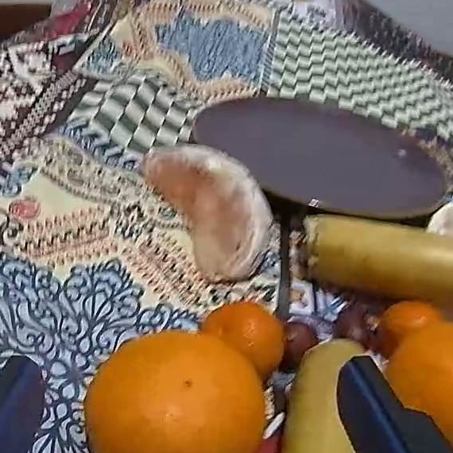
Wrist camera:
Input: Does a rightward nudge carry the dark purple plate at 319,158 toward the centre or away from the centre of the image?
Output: Away from the centre.
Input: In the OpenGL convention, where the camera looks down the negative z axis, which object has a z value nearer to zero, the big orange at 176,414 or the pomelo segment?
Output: The big orange.
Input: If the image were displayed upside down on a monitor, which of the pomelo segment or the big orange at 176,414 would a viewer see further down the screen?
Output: The pomelo segment.
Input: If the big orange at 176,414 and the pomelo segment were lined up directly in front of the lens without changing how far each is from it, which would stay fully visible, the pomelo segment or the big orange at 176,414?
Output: The big orange.
